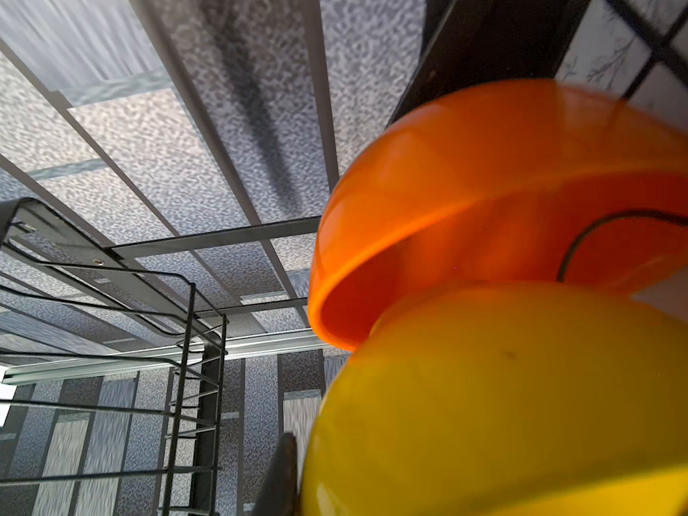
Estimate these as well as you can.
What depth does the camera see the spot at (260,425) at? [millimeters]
658 mm
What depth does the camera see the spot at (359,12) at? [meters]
0.197 m
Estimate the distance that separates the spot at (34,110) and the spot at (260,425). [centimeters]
61.5 cm
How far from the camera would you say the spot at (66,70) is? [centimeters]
19.5 cm
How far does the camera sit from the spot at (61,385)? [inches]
28.1 in
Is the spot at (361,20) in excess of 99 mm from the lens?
yes
